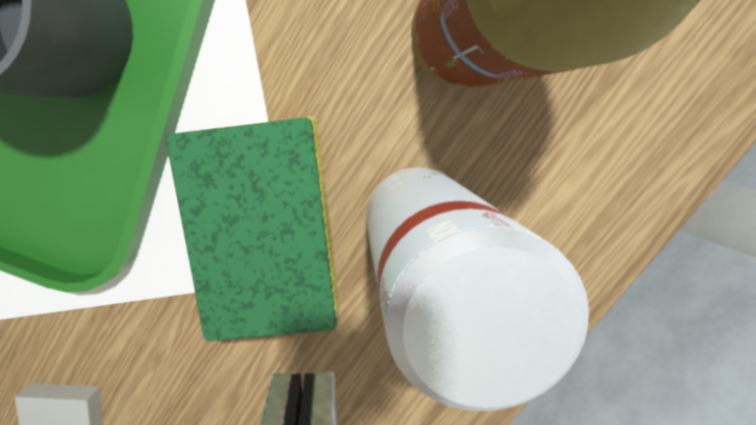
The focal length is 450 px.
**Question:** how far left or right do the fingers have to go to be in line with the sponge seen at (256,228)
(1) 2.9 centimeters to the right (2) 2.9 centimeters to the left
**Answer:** (2)

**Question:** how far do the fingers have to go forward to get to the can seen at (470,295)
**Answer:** 1.3 centimeters

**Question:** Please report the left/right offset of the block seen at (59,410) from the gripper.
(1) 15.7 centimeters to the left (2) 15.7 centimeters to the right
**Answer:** (1)

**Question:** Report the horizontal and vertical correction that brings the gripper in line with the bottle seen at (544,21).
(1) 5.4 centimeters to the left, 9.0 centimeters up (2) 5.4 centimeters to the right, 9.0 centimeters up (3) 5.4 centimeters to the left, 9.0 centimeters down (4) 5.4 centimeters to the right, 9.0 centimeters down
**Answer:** (2)

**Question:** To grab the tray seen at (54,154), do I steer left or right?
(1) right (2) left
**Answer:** (2)

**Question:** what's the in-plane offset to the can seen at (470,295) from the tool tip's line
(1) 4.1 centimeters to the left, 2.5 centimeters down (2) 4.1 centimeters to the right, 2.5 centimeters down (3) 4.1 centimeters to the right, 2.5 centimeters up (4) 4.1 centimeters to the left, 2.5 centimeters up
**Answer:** (3)

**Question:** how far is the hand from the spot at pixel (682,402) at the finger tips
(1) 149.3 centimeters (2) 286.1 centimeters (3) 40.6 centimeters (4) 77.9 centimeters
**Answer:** (3)

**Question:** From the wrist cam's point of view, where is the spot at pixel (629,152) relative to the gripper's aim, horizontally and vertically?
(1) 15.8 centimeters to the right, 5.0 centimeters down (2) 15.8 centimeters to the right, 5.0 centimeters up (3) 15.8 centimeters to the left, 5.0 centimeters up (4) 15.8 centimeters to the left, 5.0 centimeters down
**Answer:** (2)

